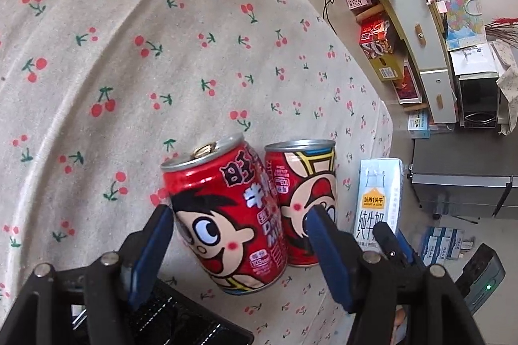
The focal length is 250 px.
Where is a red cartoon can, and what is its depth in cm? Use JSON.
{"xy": [219, 186], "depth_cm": 10.9}
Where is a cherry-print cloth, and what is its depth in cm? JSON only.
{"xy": [99, 42], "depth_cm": 10.9}
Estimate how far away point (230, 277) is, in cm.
12.0
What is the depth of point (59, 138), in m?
0.10
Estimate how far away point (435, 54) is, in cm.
83.0
